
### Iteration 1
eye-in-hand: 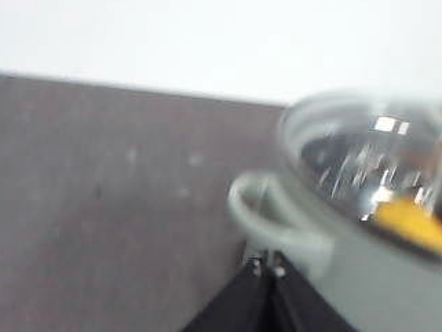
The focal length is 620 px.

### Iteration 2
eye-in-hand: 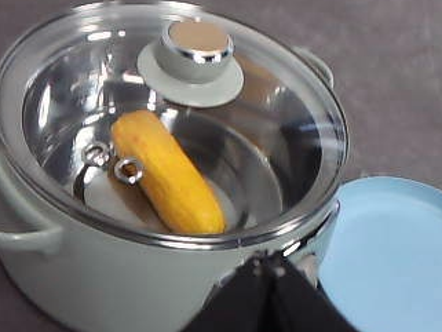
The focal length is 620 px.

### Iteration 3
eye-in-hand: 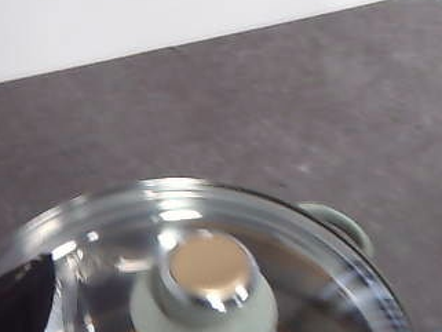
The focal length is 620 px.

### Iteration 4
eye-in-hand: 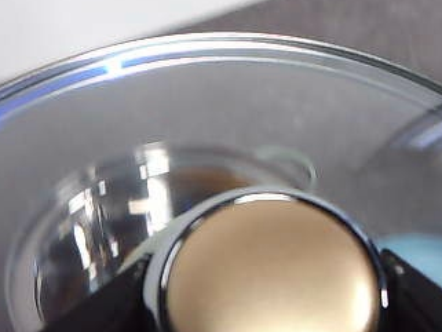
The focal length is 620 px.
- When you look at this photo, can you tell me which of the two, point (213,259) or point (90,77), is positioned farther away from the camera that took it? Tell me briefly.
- That would be point (90,77).
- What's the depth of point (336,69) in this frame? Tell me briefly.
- It's about 24.0 cm away.
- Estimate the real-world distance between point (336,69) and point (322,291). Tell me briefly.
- 15.2 cm
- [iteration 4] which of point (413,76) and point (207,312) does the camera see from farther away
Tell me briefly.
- That's point (413,76).
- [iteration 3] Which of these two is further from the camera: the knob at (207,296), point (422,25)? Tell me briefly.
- Point (422,25) is the farther one.
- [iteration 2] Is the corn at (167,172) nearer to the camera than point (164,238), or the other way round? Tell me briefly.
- Point (164,238) is nearer the lens.
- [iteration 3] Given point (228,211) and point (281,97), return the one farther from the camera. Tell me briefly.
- Point (281,97), by depth.
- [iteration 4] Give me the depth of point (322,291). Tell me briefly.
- Point (322,291) sits about 10.3 cm away.
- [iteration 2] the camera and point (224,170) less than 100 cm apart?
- Yes.
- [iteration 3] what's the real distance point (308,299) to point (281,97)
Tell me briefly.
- The distance is about 41.9 cm.
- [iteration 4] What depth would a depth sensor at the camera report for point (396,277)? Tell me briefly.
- Its depth is about 11.4 cm.
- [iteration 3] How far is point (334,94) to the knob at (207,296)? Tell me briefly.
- I'd say 56.2 cm.
